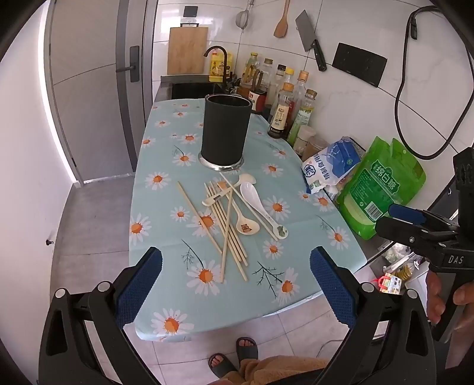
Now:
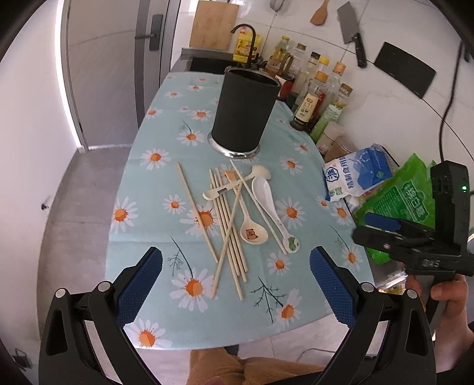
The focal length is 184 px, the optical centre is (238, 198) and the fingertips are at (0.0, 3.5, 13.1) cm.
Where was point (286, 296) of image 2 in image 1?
[284, 273]
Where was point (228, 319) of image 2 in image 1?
[237, 298]
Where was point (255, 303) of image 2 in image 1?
[258, 282]
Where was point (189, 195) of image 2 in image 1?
[191, 205]
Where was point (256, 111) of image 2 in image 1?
[236, 130]
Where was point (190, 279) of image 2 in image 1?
[202, 269]
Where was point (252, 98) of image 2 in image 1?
[229, 119]
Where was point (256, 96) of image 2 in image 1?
[233, 117]
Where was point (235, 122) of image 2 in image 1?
[218, 141]
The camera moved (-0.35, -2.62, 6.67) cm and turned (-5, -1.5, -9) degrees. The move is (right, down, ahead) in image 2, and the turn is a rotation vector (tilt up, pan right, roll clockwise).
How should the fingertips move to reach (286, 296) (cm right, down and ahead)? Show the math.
Same point in image 1: (284, 273)
Lens distortion: too large to triangulate
Depth by eye ≈ 23.4 cm
Right of the camera ≈ 7.1 cm
Down from the camera ≈ 14.4 cm
From the fingertips = (right, down, depth) − fingertips = (7.1, 14.4, 23.4) − (0.0, 3.5, 13.1) = (7.1, 10.9, 10.3) cm
If I closed now, would that point be between the fingertips? no
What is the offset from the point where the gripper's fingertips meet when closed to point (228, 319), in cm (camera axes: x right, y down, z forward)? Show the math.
Same point in image 1: (237, 298)
Lens distortion: too large to triangulate
Depth by eye ≈ 19.9 cm
Right of the camera ≈ -1.3 cm
Down from the camera ≈ 15.7 cm
From the fingertips = (right, down, depth) − fingertips = (-1.3, 15.7, 19.9) − (0.0, 3.5, 13.1) = (-1.3, 12.2, 6.8) cm
If I closed now, would that point be between the fingertips? no
